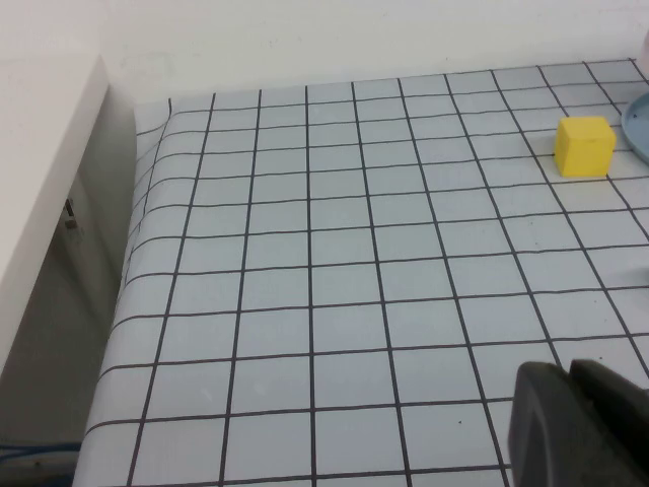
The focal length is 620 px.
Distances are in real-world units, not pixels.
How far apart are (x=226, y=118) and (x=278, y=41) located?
10.5cm

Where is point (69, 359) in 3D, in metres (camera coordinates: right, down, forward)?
(-0.375, 0.160, 0.907)

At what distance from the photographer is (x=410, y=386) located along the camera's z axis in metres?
0.389

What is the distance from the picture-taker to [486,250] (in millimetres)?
484

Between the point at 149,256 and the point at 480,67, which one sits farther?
the point at 480,67

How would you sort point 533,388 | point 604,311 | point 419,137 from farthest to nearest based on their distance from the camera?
1. point 419,137
2. point 604,311
3. point 533,388

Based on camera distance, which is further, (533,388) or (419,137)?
(419,137)

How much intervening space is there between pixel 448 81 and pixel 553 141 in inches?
6.43

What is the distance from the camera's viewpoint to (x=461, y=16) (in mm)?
679

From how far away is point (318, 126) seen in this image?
2.135 feet

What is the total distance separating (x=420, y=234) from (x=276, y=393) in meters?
0.188

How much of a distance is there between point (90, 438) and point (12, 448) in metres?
0.475

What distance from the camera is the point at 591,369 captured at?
0.109 meters

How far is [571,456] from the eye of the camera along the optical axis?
3.21 inches

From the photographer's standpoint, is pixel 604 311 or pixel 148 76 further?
pixel 148 76

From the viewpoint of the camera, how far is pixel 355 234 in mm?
508

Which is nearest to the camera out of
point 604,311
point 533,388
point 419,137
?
point 533,388

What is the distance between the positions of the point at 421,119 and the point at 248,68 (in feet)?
0.685

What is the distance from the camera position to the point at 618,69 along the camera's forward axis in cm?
71.0

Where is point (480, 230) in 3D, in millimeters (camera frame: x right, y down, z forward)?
(125, -16, 503)

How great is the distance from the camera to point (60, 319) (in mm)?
856

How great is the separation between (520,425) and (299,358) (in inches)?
12.03

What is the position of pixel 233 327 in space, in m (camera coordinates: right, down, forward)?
(-0.066, 0.055, 0.435)
